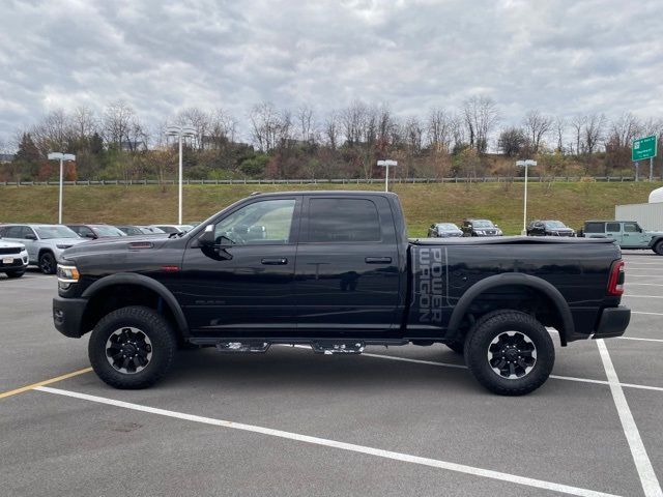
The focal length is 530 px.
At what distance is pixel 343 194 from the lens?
5.62 m

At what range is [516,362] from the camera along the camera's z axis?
17.3ft

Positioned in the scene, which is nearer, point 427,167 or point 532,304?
point 532,304

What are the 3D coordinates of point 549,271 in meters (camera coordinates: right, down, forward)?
(2.14, 0.23, 5.20)

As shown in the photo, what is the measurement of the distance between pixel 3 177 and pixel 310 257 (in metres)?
80.0

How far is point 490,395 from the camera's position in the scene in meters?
5.29

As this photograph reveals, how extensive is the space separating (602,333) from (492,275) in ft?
4.21

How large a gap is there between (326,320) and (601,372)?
3351 mm

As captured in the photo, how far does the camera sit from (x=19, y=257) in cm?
1568

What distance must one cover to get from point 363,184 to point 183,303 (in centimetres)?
5708

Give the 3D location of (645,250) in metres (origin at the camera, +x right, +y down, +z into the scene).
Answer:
(17.81, 0.09, 29.97)

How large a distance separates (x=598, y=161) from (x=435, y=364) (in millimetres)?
83123

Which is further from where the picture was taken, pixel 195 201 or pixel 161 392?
pixel 195 201

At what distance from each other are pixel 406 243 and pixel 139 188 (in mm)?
59537

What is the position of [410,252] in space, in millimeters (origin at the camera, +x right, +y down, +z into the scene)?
(793, 36, 5297)

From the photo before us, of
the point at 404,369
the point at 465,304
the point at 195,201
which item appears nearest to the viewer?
the point at 465,304

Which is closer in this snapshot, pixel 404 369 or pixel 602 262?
pixel 602 262

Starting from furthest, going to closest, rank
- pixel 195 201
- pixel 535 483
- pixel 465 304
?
pixel 195 201, pixel 465 304, pixel 535 483

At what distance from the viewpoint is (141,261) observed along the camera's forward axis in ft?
17.4

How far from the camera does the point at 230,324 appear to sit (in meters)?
5.33

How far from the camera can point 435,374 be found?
606 cm

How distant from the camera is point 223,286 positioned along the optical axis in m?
5.29

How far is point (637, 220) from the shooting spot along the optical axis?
3409 cm
